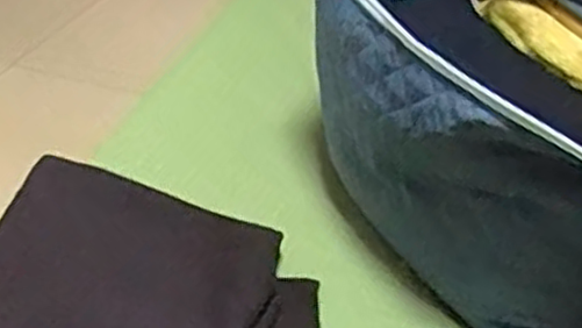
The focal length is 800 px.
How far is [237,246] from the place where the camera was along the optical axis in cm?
73.5

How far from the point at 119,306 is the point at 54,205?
12.2cm

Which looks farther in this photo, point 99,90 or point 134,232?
point 99,90

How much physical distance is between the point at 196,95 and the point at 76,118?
1227 mm

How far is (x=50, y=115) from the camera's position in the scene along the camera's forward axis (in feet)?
6.82

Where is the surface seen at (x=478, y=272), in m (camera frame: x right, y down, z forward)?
(0.154, 0.090, 0.663)

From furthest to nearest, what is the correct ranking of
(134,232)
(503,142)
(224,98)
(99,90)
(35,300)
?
(99,90) > (224,98) > (134,232) > (35,300) > (503,142)

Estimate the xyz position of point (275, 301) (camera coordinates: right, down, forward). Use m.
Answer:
(-0.013, 0.119, 0.685)

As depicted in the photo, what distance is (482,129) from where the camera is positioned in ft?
1.84

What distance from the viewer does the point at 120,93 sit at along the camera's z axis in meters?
2.11

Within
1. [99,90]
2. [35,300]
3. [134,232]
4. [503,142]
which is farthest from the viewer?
[99,90]

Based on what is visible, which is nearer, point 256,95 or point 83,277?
point 83,277

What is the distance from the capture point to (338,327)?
27.00 inches

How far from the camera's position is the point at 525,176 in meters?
0.57

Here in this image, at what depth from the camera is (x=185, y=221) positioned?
743 millimetres

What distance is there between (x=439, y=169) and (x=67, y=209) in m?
0.33

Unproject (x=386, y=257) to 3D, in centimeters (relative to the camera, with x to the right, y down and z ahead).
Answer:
(9.0, 8.9, 75.8)

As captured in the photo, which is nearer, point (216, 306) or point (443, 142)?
point (443, 142)

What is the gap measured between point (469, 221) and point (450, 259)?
2.04 inches

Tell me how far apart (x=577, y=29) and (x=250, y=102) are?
0.36 meters

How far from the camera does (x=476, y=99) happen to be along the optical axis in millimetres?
556

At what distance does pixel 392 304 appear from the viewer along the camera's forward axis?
0.70 meters

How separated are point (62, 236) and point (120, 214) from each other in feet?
0.20
